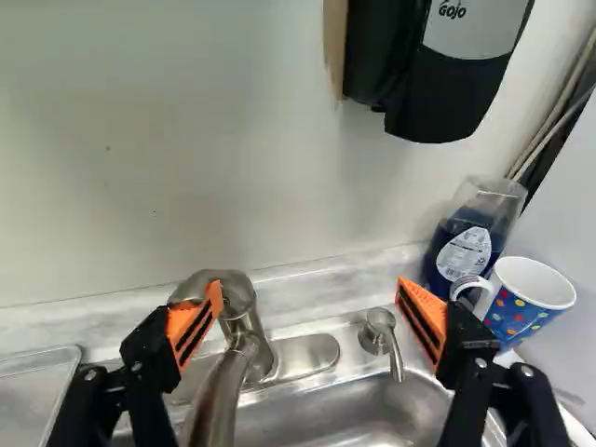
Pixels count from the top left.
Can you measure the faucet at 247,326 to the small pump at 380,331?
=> Around 19.4 centimetres.
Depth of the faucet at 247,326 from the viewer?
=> Around 24.5 centimetres.
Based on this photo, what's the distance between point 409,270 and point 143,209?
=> Around 42.7 centimetres.
